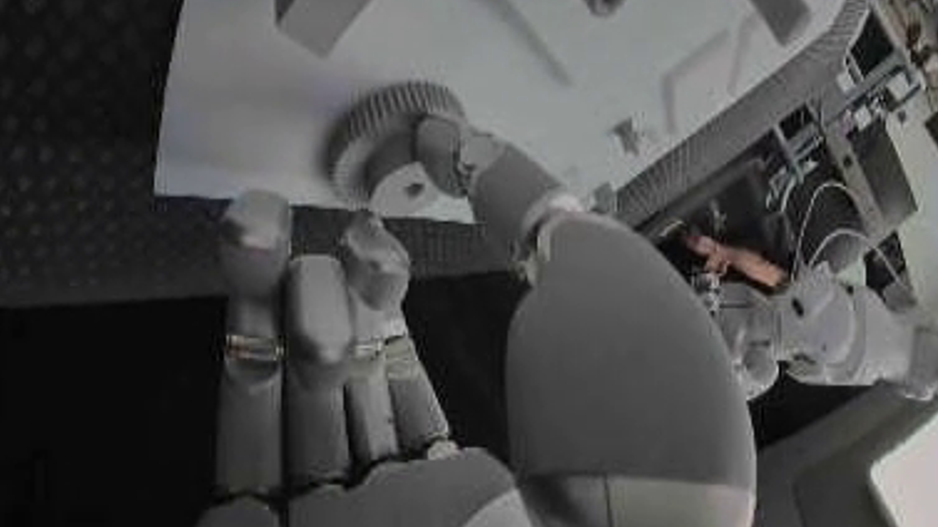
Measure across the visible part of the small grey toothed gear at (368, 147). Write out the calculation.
True span ≈ 4.8 cm
Edges: (331, 182), (437, 84)
Span in the image = sqrt((437 - 331)^2 + (182 - 84)^2) = 144 px
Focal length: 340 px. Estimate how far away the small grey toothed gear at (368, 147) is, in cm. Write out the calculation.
Depth = focal length * true span / span in the image = 340 * 4.8 / 144 = 11.3 cm
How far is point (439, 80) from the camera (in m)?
0.12
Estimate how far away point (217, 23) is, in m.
0.06
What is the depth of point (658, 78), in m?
0.17
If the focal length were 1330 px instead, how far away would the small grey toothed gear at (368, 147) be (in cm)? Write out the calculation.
Depth = focal length * true span / span in the image = 1330 * 4.8 / 144 = 44.3 cm
